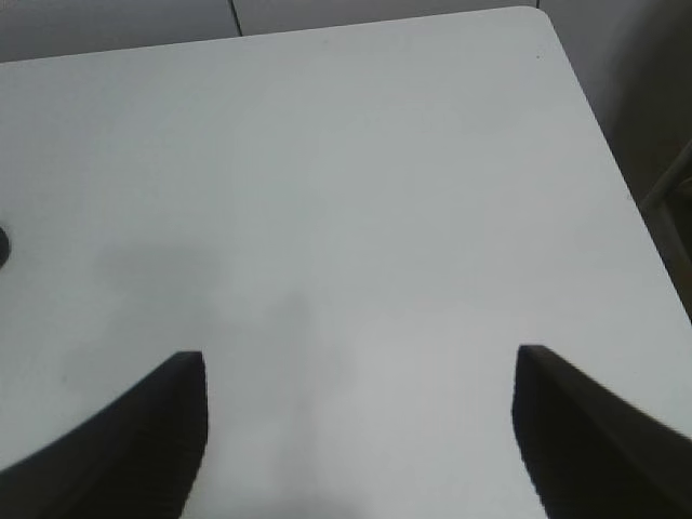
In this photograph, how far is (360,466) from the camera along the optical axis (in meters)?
0.327

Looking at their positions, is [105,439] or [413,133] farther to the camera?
[413,133]

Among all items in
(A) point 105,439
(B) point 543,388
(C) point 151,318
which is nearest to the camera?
(A) point 105,439

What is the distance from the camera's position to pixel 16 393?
365 mm

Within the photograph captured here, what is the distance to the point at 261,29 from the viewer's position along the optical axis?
24.51 inches

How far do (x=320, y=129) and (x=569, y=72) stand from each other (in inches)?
9.60

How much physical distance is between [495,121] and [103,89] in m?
0.381

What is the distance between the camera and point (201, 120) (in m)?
0.508

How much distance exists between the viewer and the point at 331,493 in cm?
31.9

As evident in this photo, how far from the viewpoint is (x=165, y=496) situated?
9.7cm

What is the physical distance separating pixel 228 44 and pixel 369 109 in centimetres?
18.0

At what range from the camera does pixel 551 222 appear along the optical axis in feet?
1.382

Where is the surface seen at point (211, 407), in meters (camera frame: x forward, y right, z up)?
(0.353, -0.088, -0.108)

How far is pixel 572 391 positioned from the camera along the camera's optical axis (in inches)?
3.69

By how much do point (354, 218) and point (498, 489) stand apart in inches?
8.50

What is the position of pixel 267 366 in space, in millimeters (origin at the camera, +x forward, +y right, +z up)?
(367, -53, -85)

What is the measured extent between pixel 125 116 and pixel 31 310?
0.206 m

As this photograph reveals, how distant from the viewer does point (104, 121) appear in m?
0.513

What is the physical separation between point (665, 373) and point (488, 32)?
371mm

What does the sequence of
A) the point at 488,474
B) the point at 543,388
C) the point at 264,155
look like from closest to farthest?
the point at 543,388 → the point at 488,474 → the point at 264,155

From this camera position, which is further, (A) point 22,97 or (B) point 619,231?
(A) point 22,97

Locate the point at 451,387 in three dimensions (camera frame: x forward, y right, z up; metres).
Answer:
(0.351, 0.068, -0.095)

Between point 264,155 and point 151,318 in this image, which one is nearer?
point 151,318
